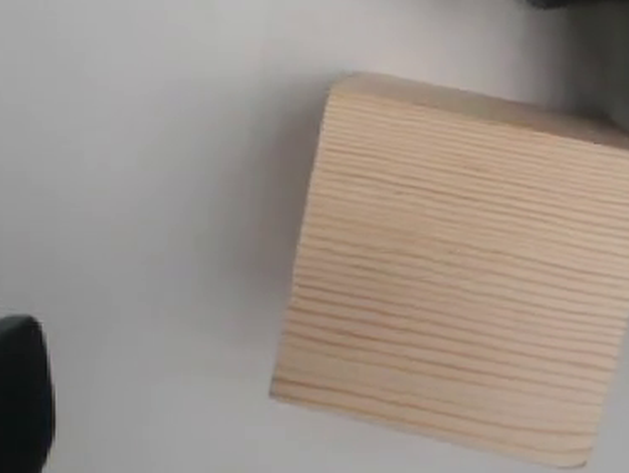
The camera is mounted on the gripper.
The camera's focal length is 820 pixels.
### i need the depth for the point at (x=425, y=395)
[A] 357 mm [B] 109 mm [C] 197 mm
[C]

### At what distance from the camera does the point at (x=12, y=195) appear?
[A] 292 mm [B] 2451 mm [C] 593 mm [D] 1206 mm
[A]

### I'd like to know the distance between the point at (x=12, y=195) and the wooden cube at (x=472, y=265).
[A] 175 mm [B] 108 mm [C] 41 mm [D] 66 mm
[A]

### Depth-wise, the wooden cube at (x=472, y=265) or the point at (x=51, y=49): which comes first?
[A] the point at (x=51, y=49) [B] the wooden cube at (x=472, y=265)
[B]

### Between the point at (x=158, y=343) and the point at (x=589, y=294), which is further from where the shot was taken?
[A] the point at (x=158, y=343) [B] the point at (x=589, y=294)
[A]

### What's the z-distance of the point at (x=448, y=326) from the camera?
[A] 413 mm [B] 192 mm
[B]

